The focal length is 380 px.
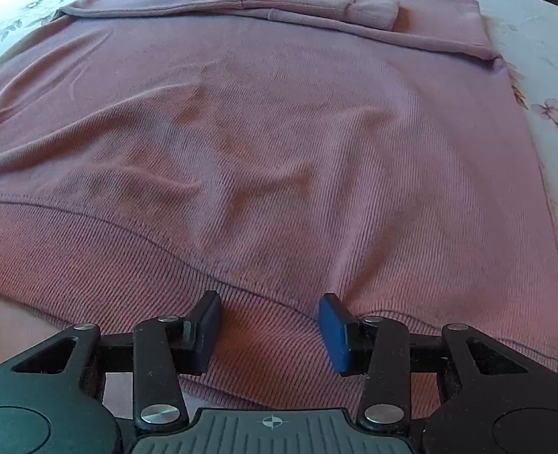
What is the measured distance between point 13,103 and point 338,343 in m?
0.310

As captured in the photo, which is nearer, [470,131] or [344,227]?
[344,227]

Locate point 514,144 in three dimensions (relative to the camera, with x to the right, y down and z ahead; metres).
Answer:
(0.173, -0.059, 0.237)

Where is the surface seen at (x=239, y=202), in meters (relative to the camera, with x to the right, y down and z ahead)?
(-0.020, -0.012, 0.195)

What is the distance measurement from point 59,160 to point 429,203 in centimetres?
22.1

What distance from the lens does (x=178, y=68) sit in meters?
0.271

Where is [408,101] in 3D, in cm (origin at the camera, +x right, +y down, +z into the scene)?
(9.5, -9.0, 25.8)

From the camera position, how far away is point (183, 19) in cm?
33.3

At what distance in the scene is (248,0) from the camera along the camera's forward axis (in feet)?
1.068

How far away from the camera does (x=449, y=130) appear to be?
241mm

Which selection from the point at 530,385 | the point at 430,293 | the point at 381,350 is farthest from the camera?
the point at 430,293

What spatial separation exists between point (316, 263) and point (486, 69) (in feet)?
0.912

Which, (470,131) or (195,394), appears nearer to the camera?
(195,394)

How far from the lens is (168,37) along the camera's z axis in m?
0.307

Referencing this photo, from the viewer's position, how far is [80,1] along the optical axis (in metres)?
0.368

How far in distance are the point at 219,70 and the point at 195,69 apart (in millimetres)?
19

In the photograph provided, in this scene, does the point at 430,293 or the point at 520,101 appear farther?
the point at 520,101

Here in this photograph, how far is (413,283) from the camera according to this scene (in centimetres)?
17.1

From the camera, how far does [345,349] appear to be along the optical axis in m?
0.096

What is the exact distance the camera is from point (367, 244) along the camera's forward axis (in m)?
0.183

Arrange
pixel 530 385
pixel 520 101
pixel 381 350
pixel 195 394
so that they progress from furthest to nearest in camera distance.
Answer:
pixel 520 101 > pixel 195 394 > pixel 381 350 > pixel 530 385

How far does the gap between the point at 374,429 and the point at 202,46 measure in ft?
1.030
